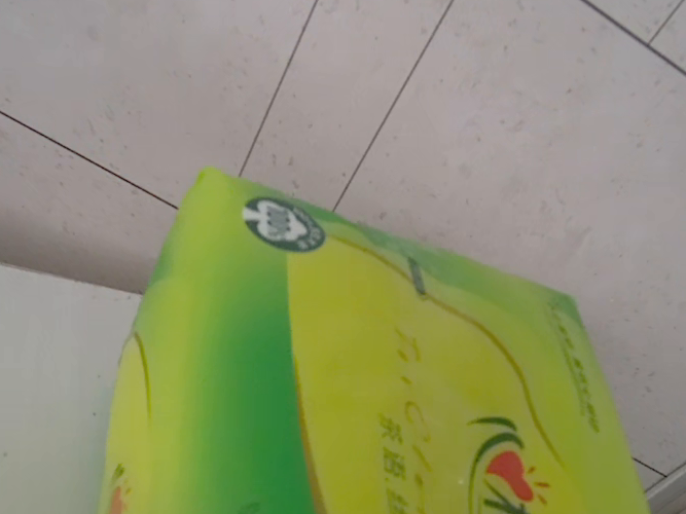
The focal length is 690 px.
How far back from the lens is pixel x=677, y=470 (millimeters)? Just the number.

331

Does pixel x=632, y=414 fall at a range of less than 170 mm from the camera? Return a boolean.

false

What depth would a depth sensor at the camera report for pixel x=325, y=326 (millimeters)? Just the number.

118

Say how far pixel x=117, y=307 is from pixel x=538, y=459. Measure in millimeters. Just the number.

126

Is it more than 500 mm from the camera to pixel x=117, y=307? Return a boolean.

false

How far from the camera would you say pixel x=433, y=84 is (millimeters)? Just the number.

253

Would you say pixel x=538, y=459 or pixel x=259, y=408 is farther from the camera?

pixel x=538, y=459

